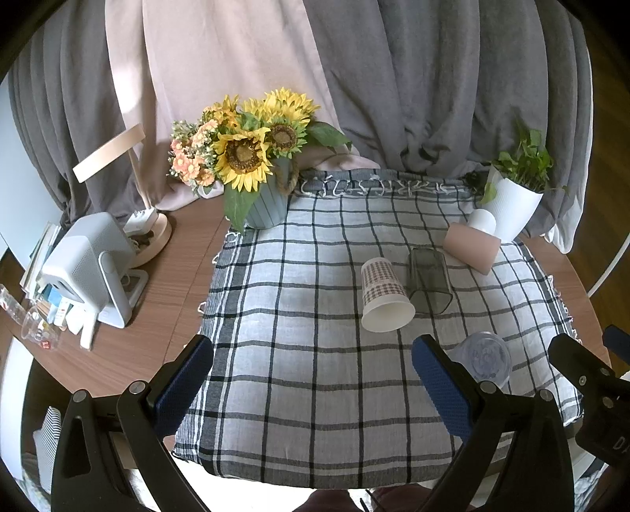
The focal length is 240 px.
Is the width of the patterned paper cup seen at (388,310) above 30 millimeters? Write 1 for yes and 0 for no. 1
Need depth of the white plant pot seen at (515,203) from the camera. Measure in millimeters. ~351 millimeters
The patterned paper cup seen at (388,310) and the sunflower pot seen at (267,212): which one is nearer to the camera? The patterned paper cup
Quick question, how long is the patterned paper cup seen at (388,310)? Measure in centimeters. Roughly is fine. ~10 centimeters
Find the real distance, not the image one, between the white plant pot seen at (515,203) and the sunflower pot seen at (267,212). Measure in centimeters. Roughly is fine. ~52 centimeters
